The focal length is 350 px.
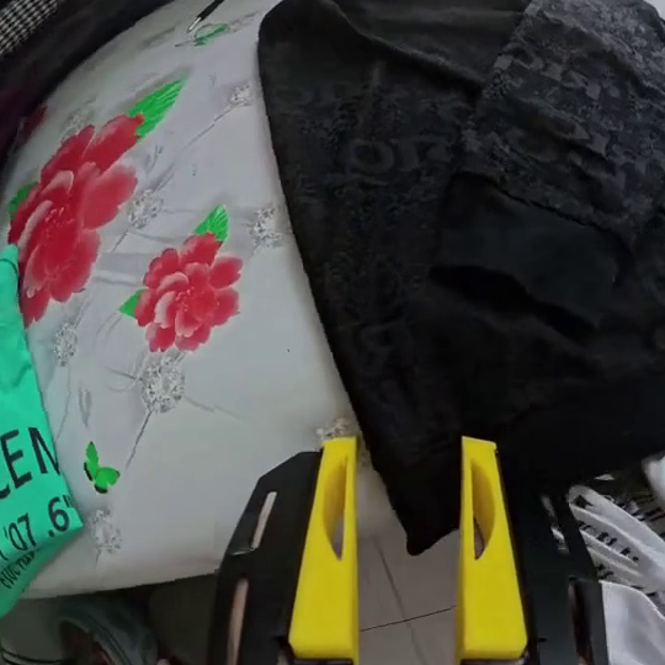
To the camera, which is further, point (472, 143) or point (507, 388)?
point (472, 143)

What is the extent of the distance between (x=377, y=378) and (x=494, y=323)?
0.064 m

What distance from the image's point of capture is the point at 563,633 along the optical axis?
38mm

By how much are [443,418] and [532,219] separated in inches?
4.84

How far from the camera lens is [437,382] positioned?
0.155 meters

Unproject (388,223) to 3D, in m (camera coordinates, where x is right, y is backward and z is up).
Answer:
(0.027, -0.185, 0.059)

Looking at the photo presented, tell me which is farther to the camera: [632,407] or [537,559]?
[632,407]

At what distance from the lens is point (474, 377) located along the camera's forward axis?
0.505 feet

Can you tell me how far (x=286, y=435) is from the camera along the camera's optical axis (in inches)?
6.67

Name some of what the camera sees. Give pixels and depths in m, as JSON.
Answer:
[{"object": "black long sleeve", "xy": [510, 171], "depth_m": 0.183}, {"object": "bed", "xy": [227, 420], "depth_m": 0.177}]

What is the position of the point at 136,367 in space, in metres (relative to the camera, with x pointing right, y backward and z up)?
(-0.120, -0.199, -0.014)

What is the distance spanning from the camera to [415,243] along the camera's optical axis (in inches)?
7.05

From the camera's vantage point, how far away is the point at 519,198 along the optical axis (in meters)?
0.177

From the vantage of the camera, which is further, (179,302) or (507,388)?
(179,302)

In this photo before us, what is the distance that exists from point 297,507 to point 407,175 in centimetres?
18.1

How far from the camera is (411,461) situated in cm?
14.4

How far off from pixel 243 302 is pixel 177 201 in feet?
0.318

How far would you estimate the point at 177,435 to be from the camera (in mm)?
181
